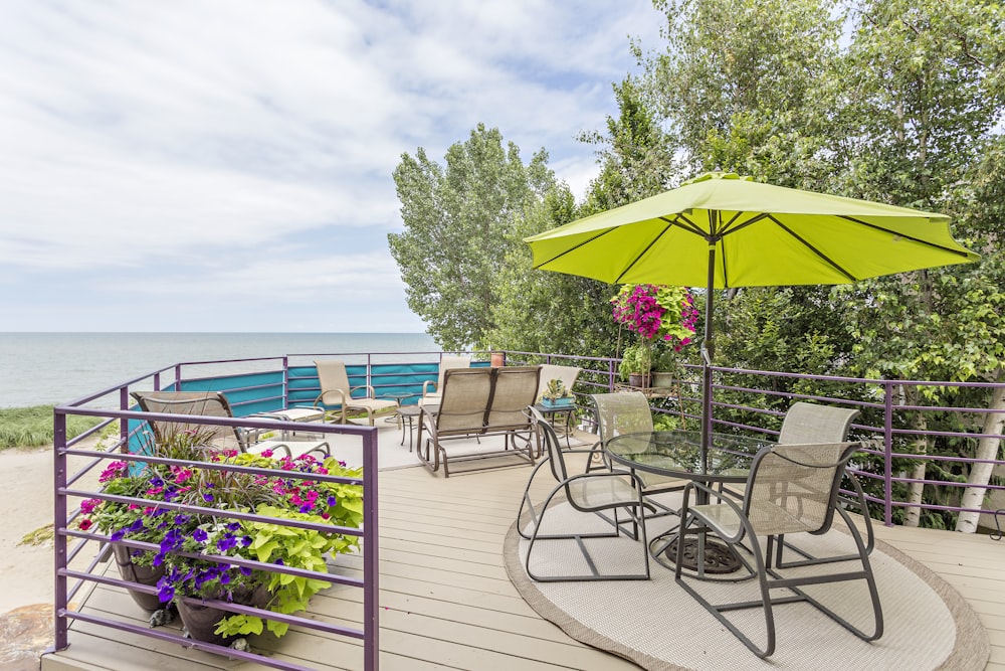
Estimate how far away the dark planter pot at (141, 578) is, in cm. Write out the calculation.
Edges: (119, 544), (152, 613)
True span ~ 34.7 cm
Span in the image = sqrt((152 - 119)**2 + (613 - 544)**2) = 76 px
Focal length ~ 480 px
Depth = focal length * true span / span in the image = 480 * 34.7 / 76 = 219.2 cm
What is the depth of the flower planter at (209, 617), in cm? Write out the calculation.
Edges: (177, 609), (267, 597)
True span ~ 37.5 cm
Span in the image = sqrt((267 - 177)**2 + (609 - 597)**2) = 91 px
Depth = focal length * true span / span in the image = 480 * 37.5 / 91 = 197.8 cm
